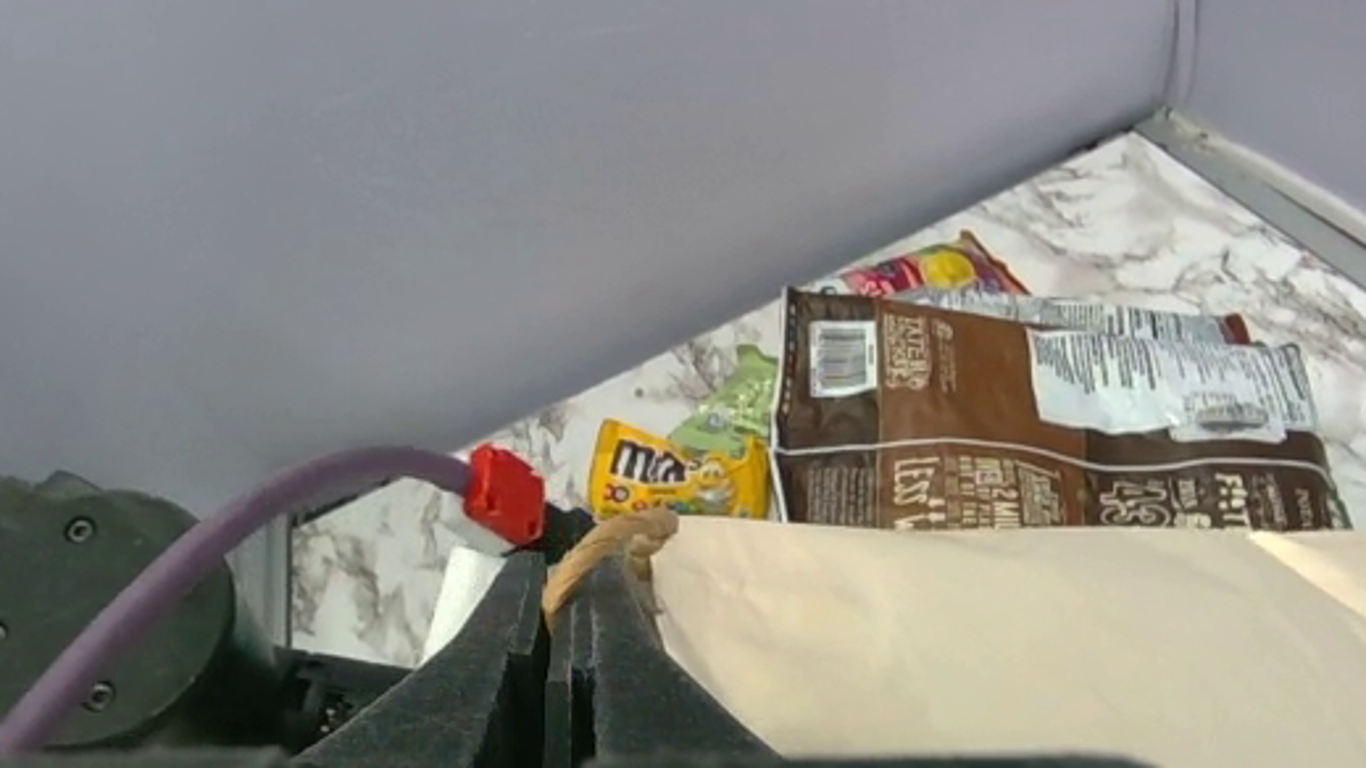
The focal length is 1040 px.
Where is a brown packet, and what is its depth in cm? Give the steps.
Pixel: (922, 414)
Edges: (778, 405), (1321, 447)
Size in pixels = sqrt((1321 - 778)**2 + (447 - 405)**2) = 545 px
Actual size ~ 24.4 cm
Distance from the camera = focal length * actual size / size in pixels = 1040 * 24.4 / 545 = 46.6 cm
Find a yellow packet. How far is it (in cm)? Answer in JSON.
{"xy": [640, 472], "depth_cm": 67.4}
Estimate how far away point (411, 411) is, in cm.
81.2
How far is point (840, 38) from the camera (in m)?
0.680
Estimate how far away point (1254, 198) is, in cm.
66.4
